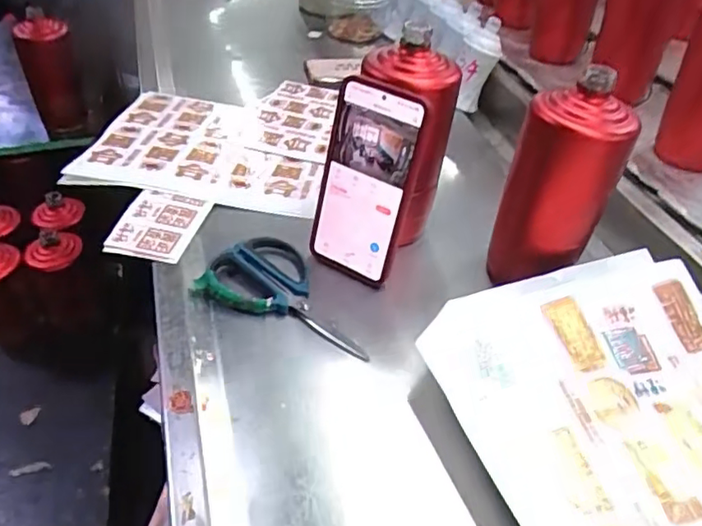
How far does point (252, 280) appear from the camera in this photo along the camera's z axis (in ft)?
1.745

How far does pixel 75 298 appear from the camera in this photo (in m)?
0.941

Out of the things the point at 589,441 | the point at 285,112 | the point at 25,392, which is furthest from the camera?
the point at 25,392

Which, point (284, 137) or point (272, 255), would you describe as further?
point (284, 137)

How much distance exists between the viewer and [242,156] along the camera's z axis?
2.275ft

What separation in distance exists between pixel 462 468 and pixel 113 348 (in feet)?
2.345

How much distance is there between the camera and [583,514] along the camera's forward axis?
1.250 ft

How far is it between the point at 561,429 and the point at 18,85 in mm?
1152

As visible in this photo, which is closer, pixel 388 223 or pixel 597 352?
pixel 597 352

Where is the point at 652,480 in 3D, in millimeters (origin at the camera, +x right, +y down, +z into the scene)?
(202, 145, 401)

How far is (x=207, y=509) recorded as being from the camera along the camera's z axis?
368 millimetres

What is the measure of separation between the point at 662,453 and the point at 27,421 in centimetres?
80.8

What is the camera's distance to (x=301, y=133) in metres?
0.757

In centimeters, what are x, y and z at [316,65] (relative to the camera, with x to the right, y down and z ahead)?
(-5.2, -29.6, 89.7)

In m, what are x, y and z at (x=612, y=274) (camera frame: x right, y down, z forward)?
(0.223, 0.009, 0.510)

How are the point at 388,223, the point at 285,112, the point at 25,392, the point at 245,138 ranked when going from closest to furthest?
the point at 388,223 < the point at 245,138 < the point at 285,112 < the point at 25,392

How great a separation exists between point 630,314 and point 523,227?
0.112 metres

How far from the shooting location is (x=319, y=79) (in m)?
0.896

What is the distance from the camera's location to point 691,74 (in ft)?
2.116

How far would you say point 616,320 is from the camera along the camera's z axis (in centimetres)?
48.6

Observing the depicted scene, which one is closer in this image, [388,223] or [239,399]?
[239,399]

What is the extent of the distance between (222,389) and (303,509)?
0.367 ft

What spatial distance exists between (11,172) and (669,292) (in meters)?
1.045
